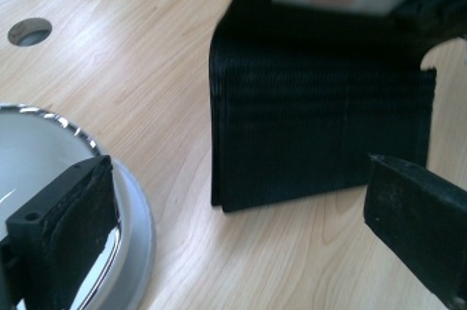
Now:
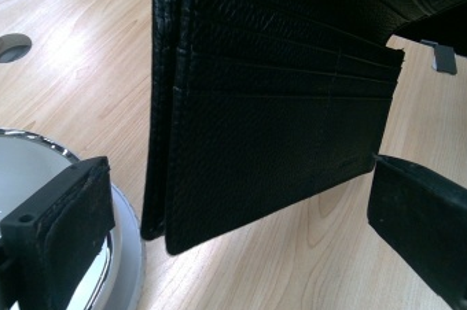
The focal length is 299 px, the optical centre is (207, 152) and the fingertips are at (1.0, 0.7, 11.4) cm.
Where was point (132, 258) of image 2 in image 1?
[141, 244]
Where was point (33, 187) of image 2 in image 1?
[47, 168]
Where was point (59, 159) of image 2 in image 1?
[73, 140]
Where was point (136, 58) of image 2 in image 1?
[154, 45]
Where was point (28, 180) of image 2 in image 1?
[43, 159]
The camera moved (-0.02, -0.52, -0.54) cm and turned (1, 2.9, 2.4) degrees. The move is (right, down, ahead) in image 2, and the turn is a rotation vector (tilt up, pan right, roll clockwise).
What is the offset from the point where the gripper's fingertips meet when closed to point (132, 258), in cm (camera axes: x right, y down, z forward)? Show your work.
In image 1: (141, 244)
Lens distortion: small
Corrected for the turn = (141, 244) rotated by (-1, -2.9, -2.4) degrees = (129, 254)
Disparity in y = 254 - 258 = -4 px, too small to triangulate
Estimated depth ≈ 21.3 cm
Right of the camera = (x - centre x) · depth / focal length = (132 - 207) · 21.3 / 299 = -5.3 cm
Down from the camera = (y - centre y) · depth / focal length = (258 - 152) · 21.3 / 299 = 7.6 cm
From the fingertips = (right, down, depth) - fingertips = (-5.3, 7.6, 21.3) - (1.0, 0.7, 11.4) = (-6.3, 6.9, 9.9) cm
Between the fingers? no
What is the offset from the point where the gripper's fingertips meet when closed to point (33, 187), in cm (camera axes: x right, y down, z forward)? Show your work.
In image 1: (47, 168)
Lens distortion: small
Corrected for the turn = (47, 168) rotated by (-1, -2.9, -2.4) degrees = (28, 181)
Disparity in y = 181 - 187 = -6 px, too small to triangulate
Estimated depth ≈ 19.9 cm
Right of the camera = (x - centre x) · depth / focal length = (33 - 207) · 19.9 / 299 = -11.6 cm
Down from the camera = (y - centre y) · depth / focal length = (187 - 152) · 19.9 / 299 = 2.3 cm
From the fingertips = (right, down, depth) - fingertips = (-11.6, 2.3, 19.9) - (1.0, 0.7, 11.4) = (-12.6, 1.6, 8.5) cm
Between the fingers? no
